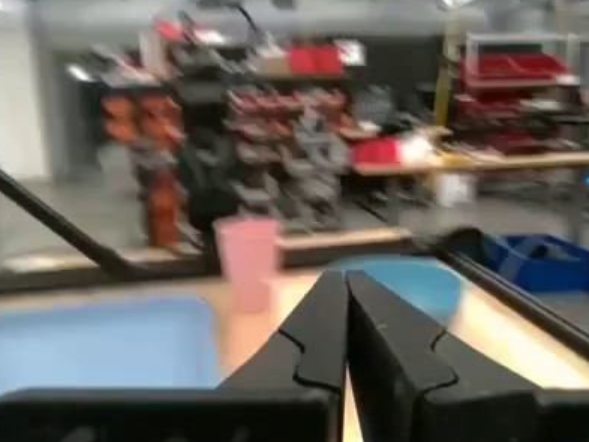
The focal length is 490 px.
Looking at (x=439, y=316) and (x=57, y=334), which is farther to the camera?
(x=57, y=334)

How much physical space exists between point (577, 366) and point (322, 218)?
1.956 metres

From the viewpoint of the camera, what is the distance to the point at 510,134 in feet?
10.313

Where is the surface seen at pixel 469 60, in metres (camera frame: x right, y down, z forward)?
(1.749, -1.603, 4.770)

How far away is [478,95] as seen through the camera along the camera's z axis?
4730 mm

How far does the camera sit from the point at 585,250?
9.106ft

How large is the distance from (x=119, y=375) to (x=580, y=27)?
5.791 meters

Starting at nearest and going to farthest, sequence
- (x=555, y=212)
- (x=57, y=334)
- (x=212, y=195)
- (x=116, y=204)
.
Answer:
(x=57, y=334), (x=212, y=195), (x=116, y=204), (x=555, y=212)

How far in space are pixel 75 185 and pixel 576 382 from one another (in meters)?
5.072

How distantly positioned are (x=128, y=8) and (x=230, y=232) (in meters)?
4.785

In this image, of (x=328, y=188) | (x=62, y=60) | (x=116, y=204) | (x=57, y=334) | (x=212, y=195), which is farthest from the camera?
(x=62, y=60)

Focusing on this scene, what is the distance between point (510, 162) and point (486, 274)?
2.021m

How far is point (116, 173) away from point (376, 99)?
315.5 cm

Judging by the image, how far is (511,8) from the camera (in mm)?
4898

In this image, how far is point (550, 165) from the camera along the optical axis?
98.88 inches

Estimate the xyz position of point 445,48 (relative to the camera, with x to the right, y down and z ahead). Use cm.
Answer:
(156.5, -178.6, 494.4)

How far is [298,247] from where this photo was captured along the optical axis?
0.820 meters

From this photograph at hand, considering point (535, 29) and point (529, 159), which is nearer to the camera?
point (529, 159)

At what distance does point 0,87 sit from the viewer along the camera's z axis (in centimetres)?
461.5

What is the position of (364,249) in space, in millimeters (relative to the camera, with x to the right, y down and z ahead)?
(117, 47, 807)

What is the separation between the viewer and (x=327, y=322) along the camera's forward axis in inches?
3.06

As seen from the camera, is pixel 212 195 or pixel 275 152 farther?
pixel 275 152

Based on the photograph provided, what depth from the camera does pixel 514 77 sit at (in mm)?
4684
